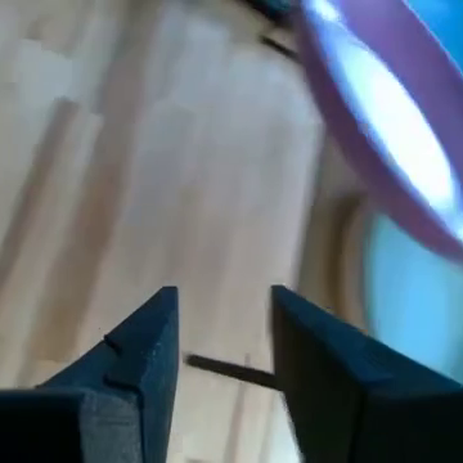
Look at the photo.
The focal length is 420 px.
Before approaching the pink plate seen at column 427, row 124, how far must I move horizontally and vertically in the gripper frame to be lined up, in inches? right: 5.7 inches / up: 1.1 inches
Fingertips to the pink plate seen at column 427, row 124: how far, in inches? 9.2 inches
